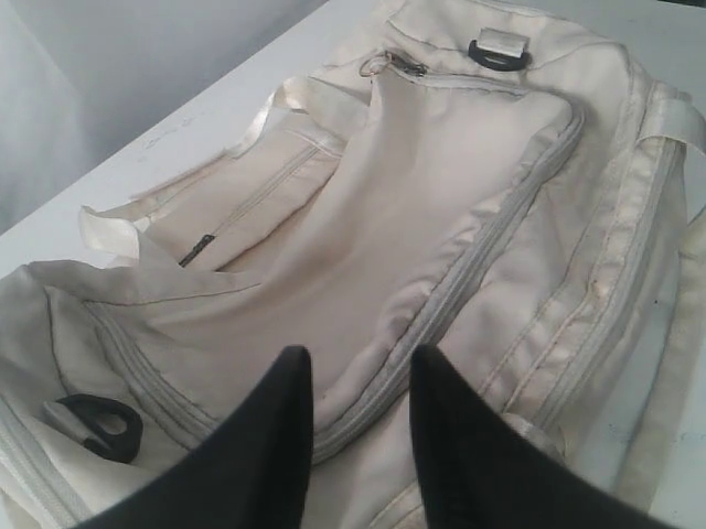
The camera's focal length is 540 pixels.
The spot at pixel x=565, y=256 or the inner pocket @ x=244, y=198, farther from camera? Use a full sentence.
Looking at the spot at pixel x=565, y=256 and the inner pocket @ x=244, y=198, the one further back is the inner pocket @ x=244, y=198.
